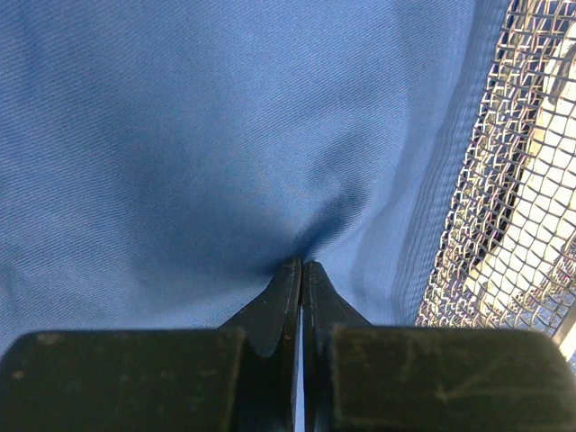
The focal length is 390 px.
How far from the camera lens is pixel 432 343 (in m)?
0.033

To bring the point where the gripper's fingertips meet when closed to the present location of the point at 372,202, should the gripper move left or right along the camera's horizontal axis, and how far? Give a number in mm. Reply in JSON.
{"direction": "right", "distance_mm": 27}

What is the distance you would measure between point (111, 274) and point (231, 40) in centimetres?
7.8

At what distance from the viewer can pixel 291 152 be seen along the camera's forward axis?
0.123 m

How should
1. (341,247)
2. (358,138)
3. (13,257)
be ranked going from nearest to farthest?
(13,257), (358,138), (341,247)

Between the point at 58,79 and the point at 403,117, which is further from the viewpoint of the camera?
the point at 403,117

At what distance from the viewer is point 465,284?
172 millimetres

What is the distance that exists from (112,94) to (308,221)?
73 millimetres

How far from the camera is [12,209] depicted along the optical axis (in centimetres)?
9.9

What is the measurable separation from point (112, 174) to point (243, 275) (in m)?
0.059

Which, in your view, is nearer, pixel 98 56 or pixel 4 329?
pixel 98 56

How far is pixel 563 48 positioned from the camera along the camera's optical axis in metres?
0.122

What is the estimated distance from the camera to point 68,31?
0.084 meters

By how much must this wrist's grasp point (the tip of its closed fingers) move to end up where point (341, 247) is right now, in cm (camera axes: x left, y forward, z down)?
(-1.7, 0.2, -0.6)

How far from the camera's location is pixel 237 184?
12.2 cm

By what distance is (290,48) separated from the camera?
0.106 meters

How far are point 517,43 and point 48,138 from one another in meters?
0.144

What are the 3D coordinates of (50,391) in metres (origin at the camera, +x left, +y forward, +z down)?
(0.019, 0.032, 0.014)

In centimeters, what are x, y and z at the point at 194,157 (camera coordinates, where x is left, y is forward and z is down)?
(2.6, 11.2, -1.7)

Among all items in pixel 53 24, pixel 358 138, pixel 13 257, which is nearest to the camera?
pixel 53 24

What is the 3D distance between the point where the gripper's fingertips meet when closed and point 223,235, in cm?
3.4

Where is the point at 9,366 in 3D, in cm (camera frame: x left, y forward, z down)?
(2.3, 3.3, 1.3)

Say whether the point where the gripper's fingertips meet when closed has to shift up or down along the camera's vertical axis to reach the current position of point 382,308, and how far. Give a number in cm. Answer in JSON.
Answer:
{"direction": "down", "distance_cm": 2.4}

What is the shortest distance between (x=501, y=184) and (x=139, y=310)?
0.142m

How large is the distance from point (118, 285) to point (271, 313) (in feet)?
0.200

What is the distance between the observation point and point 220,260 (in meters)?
0.136

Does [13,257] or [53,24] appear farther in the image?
[13,257]
